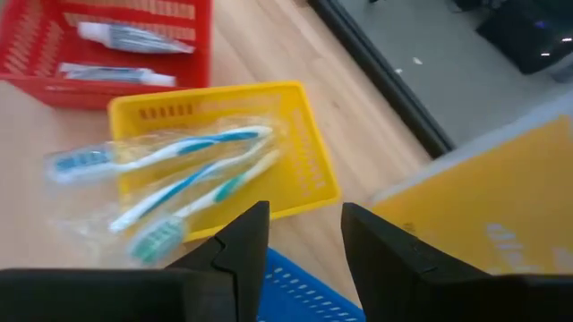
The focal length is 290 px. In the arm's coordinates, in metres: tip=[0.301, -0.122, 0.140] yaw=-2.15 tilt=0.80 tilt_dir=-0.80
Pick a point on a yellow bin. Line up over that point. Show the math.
Yellow bin: at (299, 188)
Spot straight below the gripper: (257, 256)
Error right in the picture ≈ 0.036 m
Error up in the picture ≈ 0.060 m
Picture right, in the arm's axes = (cos(yaw), sin(yaw)) = (cos(-2.15), sin(-2.15)) = (-0.547, -0.837)
Picture up, in the arm's axes = (-sin(yaw), cos(yaw)) = (0.837, -0.547)
Move = error right × picture right + error up × picture up = 0.036 × (-0.547, -0.837) + 0.060 × (0.837, -0.547) = (0.031, -0.063) m
New position = tip + move = (0.301, -0.122) + (0.031, -0.063) = (0.332, -0.185) m
Distance to move = √(0.031² + (-0.063)²) = 0.070 m
Lined up before the move (within 0.02 m)? 0.070 ≥ 0.02, so no
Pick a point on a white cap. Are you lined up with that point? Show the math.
White cap: at (92, 30)
Spot straight below the gripper: (257, 256)
Error right in the picture ≈ -0.164 m
Error up in the picture ≈ 0.193 m
Picture right, in the arm's axes = (cos(yaw), sin(yaw)) = (cos(-2.15), sin(-2.15)) = (-0.547, -0.837)
Picture up, in the arm's axes = (-sin(yaw), cos(yaw)) = (0.837, -0.547)
Move = error right × picture right + error up × picture up = -0.164 × (-0.547, -0.837) + 0.193 × (0.837, -0.547) = (0.251, 0.032) m
New position = tip + move = (0.301, -0.122) + (0.251, 0.032) = (0.552, -0.090) m
Distance to move = √(0.251² + 0.032²) = 0.253 m
Lined up (within 0.02 m)? 0.253 ≥ 0.02, so no
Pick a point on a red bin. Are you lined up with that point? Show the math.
Red bin: at (42, 44)
Spot straight below the gripper: (257, 256)
Error right in the picture ≈ -0.196 m
Error up in the picture ≈ 0.166 m
Picture right, in the arm's axes = (cos(yaw), sin(yaw)) = (cos(-2.15), sin(-2.15)) = (-0.547, -0.837)
Picture up, in the arm's axes = (-sin(yaw), cos(yaw)) = (0.837, -0.547)
Move = error right × picture right + error up × picture up = -0.196 × (-0.547, -0.837) + 0.166 × (0.837, -0.547) = (0.246, 0.073) m
New position = tip + move = (0.301, -0.122) + (0.246, 0.073) = (0.547, -0.049) m
Distance to move = √(0.246² + 0.073²) = 0.257 m
Lined up (within 0.02 m)? 0.257 ≥ 0.02, so no
